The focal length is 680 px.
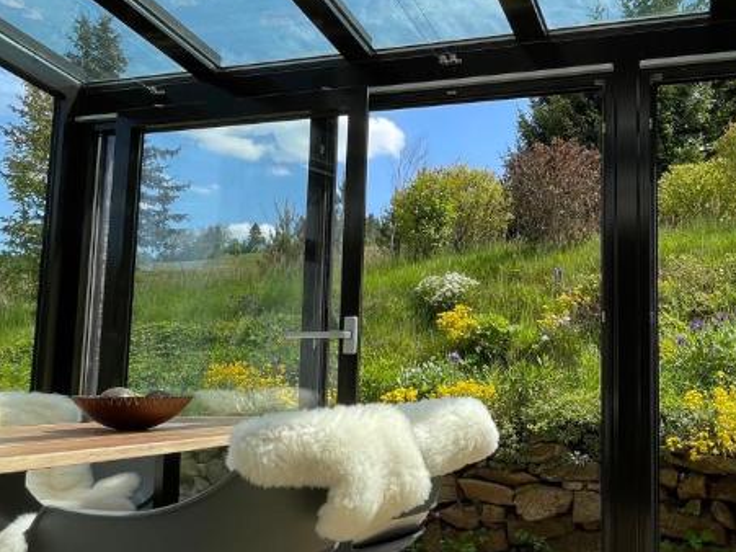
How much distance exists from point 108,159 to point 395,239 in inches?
59.1

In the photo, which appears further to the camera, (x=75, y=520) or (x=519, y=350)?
(x=519, y=350)

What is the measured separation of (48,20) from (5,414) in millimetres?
1664

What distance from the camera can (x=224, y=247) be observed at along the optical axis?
10.3 ft

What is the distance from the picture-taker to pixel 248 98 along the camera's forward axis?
3060 millimetres

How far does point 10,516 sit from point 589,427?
2372 mm

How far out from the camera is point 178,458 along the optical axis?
2.64m

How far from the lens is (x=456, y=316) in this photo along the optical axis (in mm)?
3954

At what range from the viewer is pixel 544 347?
3.65 metres

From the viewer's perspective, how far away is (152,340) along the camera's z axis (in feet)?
10.7

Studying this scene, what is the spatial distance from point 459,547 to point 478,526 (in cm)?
14

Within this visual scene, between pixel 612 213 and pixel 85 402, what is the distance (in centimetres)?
179

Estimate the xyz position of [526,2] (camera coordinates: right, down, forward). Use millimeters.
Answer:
(578, -967, 2417)

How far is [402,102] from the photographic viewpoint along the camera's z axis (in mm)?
3099

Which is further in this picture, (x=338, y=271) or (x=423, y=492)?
(x=338, y=271)

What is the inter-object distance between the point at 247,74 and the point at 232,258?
31.6 inches

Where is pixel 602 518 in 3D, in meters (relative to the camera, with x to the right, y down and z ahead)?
(0.86, 0.90, 2.33)

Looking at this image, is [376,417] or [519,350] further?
[519,350]

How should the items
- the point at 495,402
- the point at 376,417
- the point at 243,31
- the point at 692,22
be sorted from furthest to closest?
the point at 495,402, the point at 243,31, the point at 692,22, the point at 376,417

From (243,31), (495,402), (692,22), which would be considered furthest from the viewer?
(495,402)

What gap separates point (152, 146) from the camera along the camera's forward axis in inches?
134

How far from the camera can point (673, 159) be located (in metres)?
3.46

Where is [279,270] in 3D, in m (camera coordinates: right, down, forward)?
(-0.31, -0.01, 2.94)
